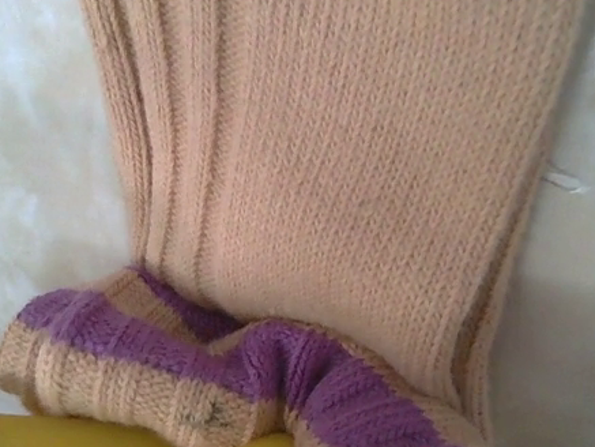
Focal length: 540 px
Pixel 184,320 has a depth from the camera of 4 in.
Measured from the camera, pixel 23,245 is 6 in away.
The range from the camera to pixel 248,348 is 4 in.
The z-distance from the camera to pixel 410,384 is 3 in.
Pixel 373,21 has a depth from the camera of 3 in.
